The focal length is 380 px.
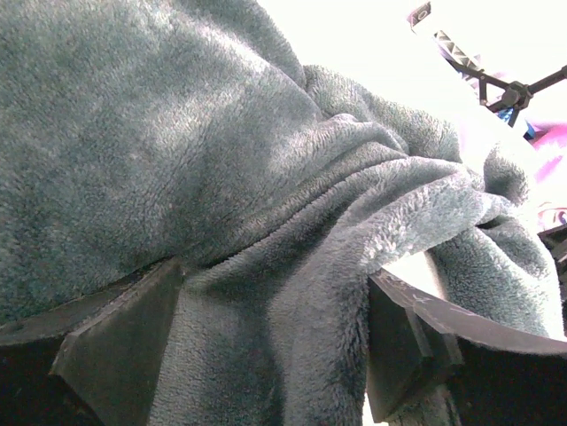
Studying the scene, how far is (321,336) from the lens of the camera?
11.2cm

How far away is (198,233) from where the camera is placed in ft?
0.419

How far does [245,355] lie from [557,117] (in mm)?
730

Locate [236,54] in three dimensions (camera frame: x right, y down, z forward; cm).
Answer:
(-1.8, -6.0, 14.5)

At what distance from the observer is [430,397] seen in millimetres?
75

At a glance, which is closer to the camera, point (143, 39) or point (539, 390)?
point (539, 390)

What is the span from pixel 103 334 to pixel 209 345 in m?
0.046

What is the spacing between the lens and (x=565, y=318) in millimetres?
332

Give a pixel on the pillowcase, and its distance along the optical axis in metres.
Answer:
(151,132), 0.119 metres

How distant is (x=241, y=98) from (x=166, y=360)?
0.093 metres

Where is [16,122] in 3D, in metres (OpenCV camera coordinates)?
(-0.075, -0.026, 0.102)

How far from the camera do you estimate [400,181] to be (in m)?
0.144

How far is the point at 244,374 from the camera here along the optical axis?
12.2cm

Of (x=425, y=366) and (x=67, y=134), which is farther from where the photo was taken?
(x=67, y=134)

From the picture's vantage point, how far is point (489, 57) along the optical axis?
574 millimetres

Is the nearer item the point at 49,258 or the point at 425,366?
the point at 425,366

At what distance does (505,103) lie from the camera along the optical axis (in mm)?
578

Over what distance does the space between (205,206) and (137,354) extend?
1.98 inches
